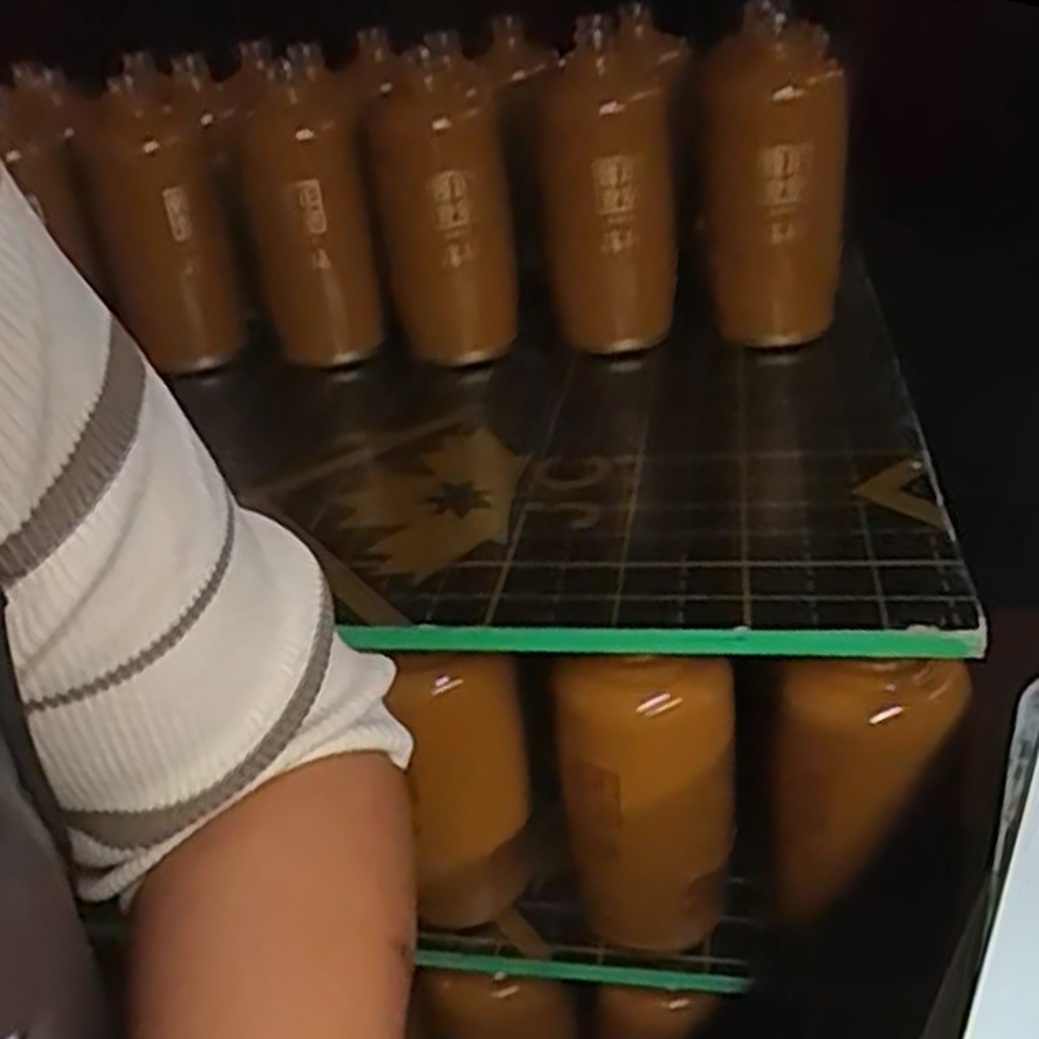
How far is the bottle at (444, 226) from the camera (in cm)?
73.4
